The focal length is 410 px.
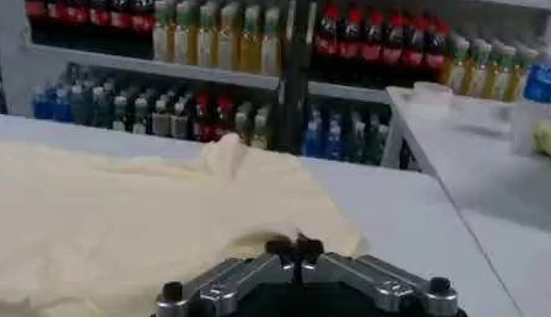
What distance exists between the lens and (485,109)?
42.09 inches

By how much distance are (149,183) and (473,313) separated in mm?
396

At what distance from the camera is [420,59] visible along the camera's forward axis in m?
1.295

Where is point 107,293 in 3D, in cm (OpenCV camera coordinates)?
(-14.5, 11.6, 35.0)

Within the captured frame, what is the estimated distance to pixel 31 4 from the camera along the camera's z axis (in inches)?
52.49

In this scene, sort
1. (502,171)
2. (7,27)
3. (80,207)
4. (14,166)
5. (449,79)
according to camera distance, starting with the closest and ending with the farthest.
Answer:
(80,207) < (14,166) < (502,171) < (449,79) < (7,27)

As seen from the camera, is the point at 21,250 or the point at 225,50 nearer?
the point at 21,250

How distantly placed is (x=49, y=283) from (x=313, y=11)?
103.1cm

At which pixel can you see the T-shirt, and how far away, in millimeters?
(71, 224), 432 millimeters

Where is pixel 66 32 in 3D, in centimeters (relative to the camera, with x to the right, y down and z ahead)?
(-70.2, -42.3, 137.6)

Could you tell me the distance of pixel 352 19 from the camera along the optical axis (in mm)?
1293

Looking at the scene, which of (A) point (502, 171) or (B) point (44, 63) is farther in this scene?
(B) point (44, 63)

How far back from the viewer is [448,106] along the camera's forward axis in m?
1.039

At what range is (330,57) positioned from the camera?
1.332 meters

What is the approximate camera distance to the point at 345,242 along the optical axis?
1.489 ft

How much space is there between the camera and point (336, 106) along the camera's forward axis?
157.1cm

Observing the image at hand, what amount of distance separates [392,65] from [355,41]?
0.483ft

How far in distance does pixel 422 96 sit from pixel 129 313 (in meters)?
0.910
